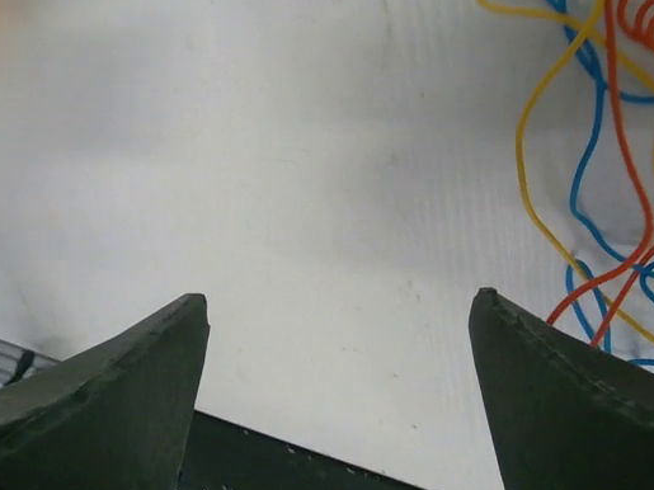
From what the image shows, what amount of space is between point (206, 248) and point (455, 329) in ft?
0.464

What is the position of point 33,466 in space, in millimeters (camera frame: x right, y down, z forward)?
(-35, 26, 67)

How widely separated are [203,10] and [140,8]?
4.0cm

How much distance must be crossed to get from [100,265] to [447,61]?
289mm

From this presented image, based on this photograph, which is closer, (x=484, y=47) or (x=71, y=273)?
(x=484, y=47)

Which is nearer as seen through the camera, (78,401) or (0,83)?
(78,401)

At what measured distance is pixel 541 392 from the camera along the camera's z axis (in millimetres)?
95

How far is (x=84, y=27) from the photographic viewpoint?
27.0cm

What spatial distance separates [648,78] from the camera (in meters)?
0.142

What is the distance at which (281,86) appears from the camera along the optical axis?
21.6 cm

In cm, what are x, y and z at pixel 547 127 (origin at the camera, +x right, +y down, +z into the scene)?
(6.7, -3.6, 16.3)

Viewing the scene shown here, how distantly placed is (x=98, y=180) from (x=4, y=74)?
0.292ft

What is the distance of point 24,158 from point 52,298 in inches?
5.19

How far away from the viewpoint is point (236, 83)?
229mm

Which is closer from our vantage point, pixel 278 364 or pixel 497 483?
pixel 497 483

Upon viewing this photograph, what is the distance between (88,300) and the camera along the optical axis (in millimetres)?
412

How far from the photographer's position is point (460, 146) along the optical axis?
0.183 meters

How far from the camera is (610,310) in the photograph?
0.582ft

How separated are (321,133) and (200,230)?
0.106 m

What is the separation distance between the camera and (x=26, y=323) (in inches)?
20.30

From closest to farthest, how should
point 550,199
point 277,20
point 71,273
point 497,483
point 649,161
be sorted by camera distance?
point 649,161, point 550,199, point 277,20, point 497,483, point 71,273

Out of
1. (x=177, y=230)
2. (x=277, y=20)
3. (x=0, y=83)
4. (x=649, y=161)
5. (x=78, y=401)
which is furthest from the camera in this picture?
(x=0, y=83)

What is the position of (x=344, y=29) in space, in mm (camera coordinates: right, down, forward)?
(6, -75, 188)
